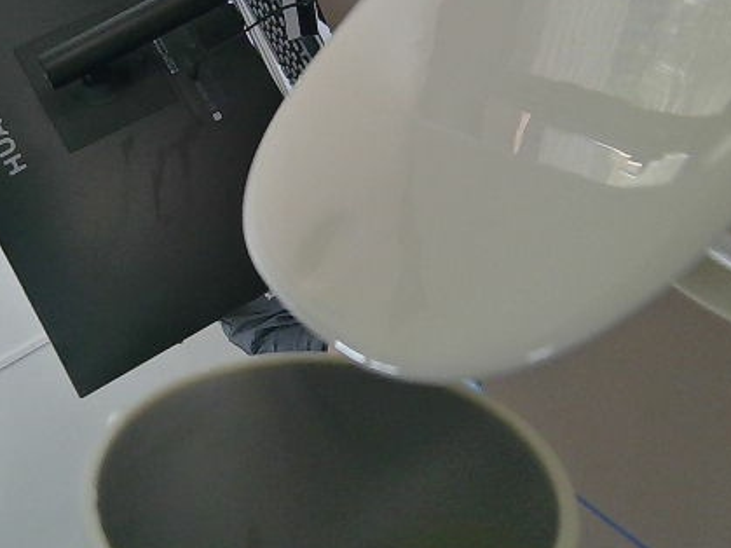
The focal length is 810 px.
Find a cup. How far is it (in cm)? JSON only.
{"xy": [253, 494], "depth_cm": 17.2}
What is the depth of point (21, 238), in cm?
75.7
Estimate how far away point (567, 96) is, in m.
0.124
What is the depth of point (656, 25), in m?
0.120
